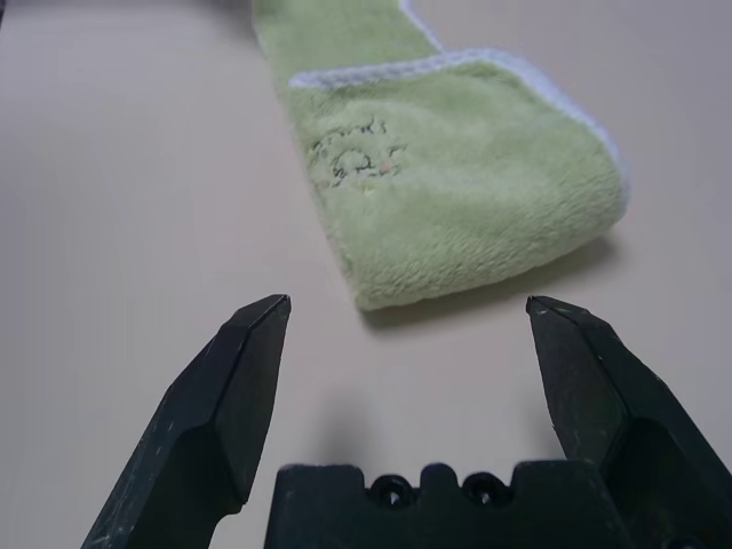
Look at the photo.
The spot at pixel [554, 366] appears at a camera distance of 0.11 meters.
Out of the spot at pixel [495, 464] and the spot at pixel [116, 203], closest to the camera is the spot at pixel [495, 464].
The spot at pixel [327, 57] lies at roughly 0.29 meters from the camera.
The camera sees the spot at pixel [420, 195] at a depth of 0.15 meters.
